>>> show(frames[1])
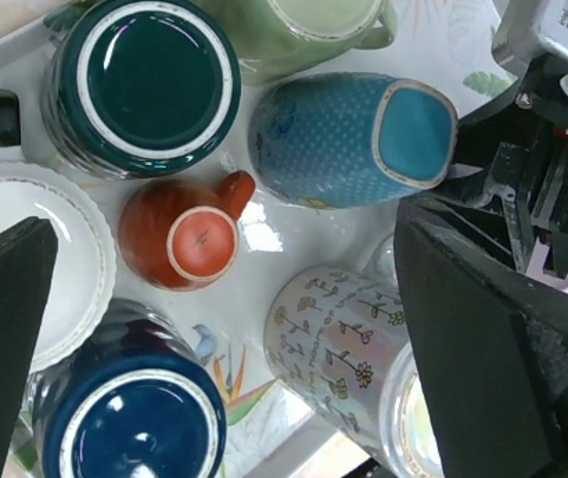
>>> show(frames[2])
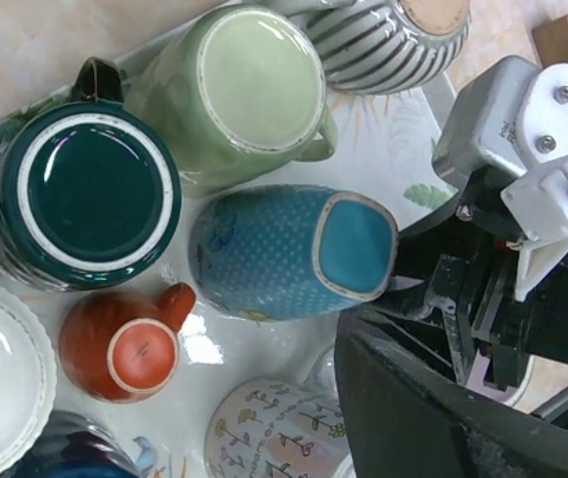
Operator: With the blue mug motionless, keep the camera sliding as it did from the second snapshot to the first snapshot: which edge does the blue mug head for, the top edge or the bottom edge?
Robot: the top edge
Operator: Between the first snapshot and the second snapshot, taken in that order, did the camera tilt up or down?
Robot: up
